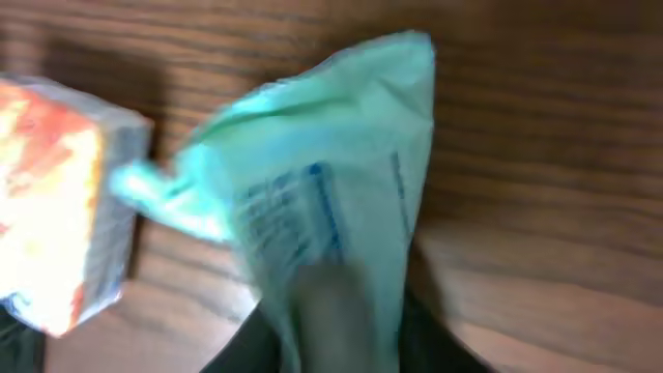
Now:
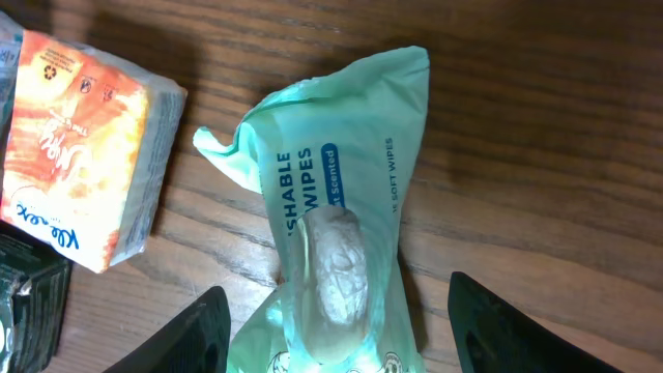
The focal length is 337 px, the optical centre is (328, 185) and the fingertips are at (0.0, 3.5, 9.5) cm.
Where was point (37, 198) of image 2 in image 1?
out of view
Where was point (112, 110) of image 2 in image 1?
[61, 153]
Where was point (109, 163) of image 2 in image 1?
[64, 211]
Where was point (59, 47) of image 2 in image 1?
[3, 85]
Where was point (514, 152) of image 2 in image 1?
[531, 171]
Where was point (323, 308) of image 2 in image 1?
out of view
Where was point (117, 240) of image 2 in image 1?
[84, 294]
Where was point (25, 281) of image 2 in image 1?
out of view
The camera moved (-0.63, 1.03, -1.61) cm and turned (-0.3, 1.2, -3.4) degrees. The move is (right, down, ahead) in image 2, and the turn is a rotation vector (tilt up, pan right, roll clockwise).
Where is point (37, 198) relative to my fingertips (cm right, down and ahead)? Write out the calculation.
Same point in image 1: out of view, so can't triangulate
Estimated depth ≈ 11.8 cm
Right of the camera = (x - centre x) · depth / focal length = (37 - 328) · 11.8 / 337 = -10.2 cm
Down from the camera = (y - centre y) · depth / focal length = (198 - 185) · 11.8 / 337 = 0.5 cm
From the fingertips = (right, down, depth) - fingertips = (-10.2, 0.5, 11.8) - (0.0, 3.5, 9.5) = (-10.2, -3.0, 2.3) cm
Between the fingers? no
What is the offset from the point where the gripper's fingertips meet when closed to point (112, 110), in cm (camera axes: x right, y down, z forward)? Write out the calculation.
Same point in image 1: (61, 153)
Lens distortion: small
Without the rotation = (61, 153) rotated by (0.3, -1.2, 3.4) degrees = (52, 134)
Disparity in x = 52 - 112 = -60 px
Pixels from centre = 52 - 328 = -276 px
Depth = (focal length · move right - pixels from centre · move ahead) / disparity = (337 · (-0.63) - (-276) · (-1.61)) / (-60) = (-212.31 - 444.36) / (-60) = -656.67 / (-60) = 10.9 cm
Right of the camera = (x - centre x) · depth / focal length = (112 - 328) · 10.9 / 337 = -7.0 cm
Down from the camera = (y - centre y) · depth / focal length = (110 - 185) · 10.9 / 337 = -2.4 cm
From the fingertips = (right, down, depth) - fingertips = (-7.0, -2.4, 10.9) - (0.0, 3.5, 9.5) = (-7.0, -5.9, 1.4) cm
Between the fingers? no
